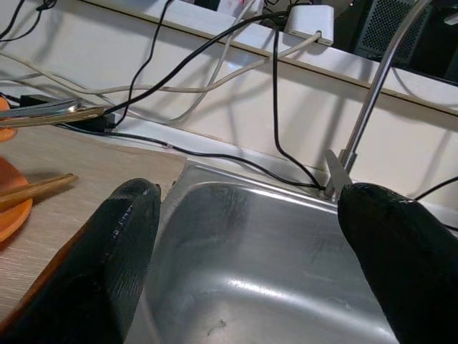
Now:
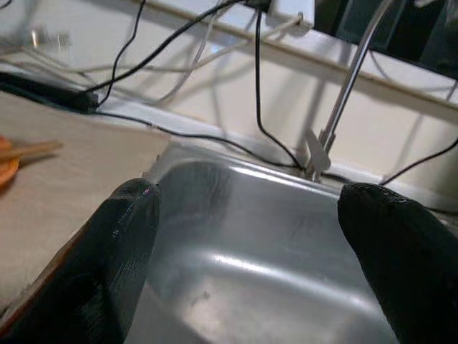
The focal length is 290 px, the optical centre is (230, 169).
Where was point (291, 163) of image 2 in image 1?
[310, 183]
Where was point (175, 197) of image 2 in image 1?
[191, 221]
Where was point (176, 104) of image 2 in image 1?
[192, 124]
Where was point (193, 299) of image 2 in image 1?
[209, 328]
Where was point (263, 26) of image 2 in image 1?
[281, 44]
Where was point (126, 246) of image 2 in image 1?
on the gripper
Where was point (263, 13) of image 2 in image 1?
[280, 32]
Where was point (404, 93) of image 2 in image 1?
[429, 109]
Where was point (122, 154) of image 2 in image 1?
hidden
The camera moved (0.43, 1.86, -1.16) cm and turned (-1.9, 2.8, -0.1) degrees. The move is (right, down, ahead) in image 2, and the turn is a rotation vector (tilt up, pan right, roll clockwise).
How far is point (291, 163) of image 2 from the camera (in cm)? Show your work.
Same point in image 1: (310, 183)
Lens distortion: small
Corrected for the turn = (310, 183) rotated by (1.9, -2.8, 0.1) degrees = (295, 173)
Disparity in y = 173 - 163 = 10 px
Pixels from centre = 173 - 169 = 4 px
Depth = (focal length * move down - pixels from centre * move ahead) / disparity = (290 * 1.86 - 4 * (-1.16)) / 10 = (539.4 - (-4.64)) / 10 = 544.04 / 10 = 54.4 cm
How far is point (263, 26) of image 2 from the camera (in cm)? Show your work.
Same point in image 1: (281, 44)
Lens distortion: small
Corrected for the turn = (281, 44) rotated by (1.9, -2.8, 0.1) degrees = (267, 33)
Disparity in y = 33 - 26 = 7 px, too small to triangulate
Estimated depth ≈ 45.6 cm
